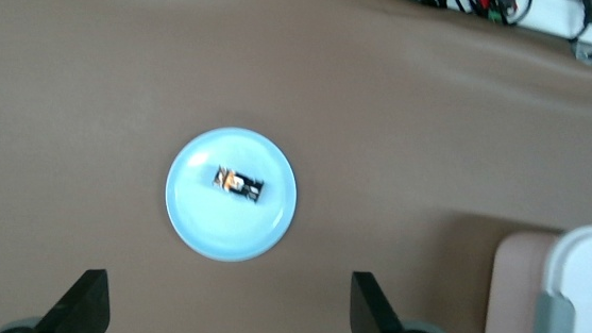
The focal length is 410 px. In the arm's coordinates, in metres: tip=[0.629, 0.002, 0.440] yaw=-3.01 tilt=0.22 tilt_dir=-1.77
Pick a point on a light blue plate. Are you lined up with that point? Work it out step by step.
Light blue plate: pixel (226, 227)
Spot straight below the gripper: (227, 218)
Gap right in the image ≈ -0.002 m
Gap up in the image ≈ -0.012 m
Image right, in the arm's axes = (cos(yaw), sin(yaw)) = (cos(-3.01), sin(-3.01)) = (-0.991, -0.131)
Image up, in the arm's axes = (-sin(yaw), cos(yaw)) = (0.131, -0.991)
Move = gap right · image right + gap up · image up = -0.002 · (-0.991, -0.131) + (-0.012) · (0.131, -0.991) = (0.000, 0.012) m
New position = tip + move = (0.629, 0.002) + (0.000, 0.012) = (0.629, 0.014) m
Distance to move = √(0.000² + 0.012²) = 0.012 m
Lined up (within 0.02 m)? 0.012 < 0.02, so yes
